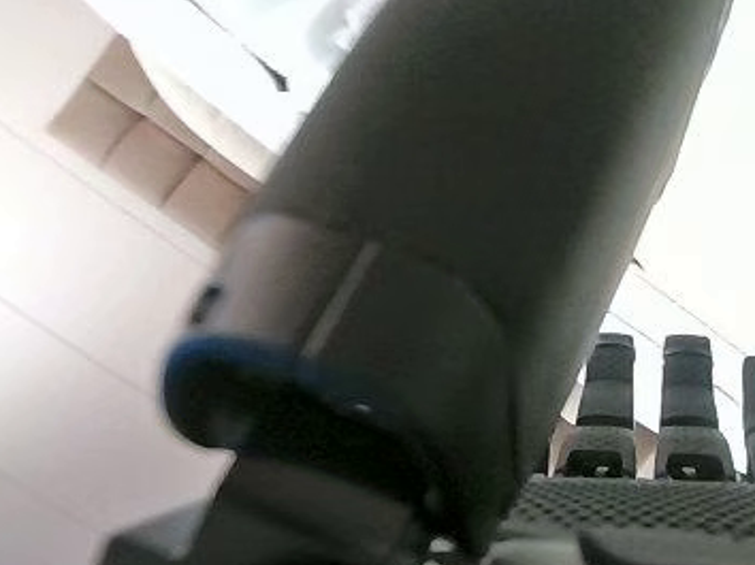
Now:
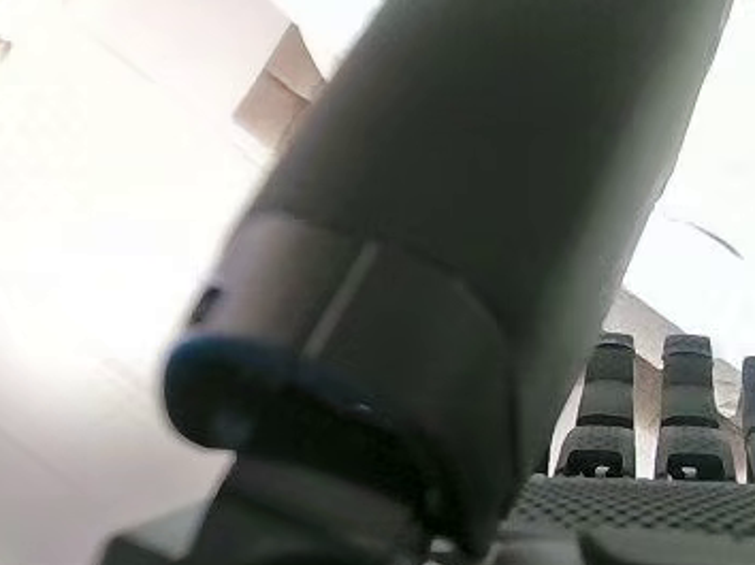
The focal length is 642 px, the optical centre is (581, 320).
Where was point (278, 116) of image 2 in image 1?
[104, 125]
